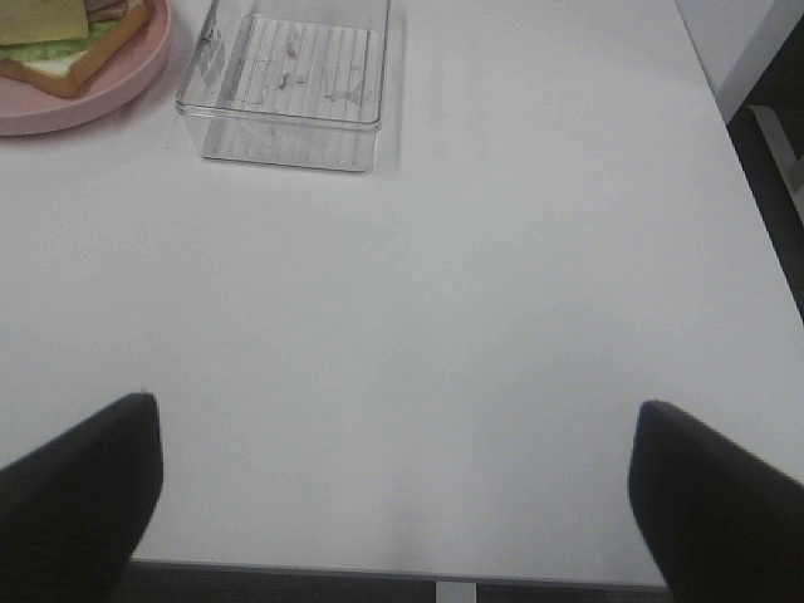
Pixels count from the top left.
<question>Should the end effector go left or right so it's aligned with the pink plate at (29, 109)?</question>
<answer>Left</answer>
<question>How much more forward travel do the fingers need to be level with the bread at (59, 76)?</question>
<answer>36 cm</answer>
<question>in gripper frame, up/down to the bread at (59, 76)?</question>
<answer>Up by 5 cm</answer>
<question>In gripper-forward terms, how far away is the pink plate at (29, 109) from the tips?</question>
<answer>36 cm</answer>
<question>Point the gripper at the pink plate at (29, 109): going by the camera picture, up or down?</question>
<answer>Up</answer>
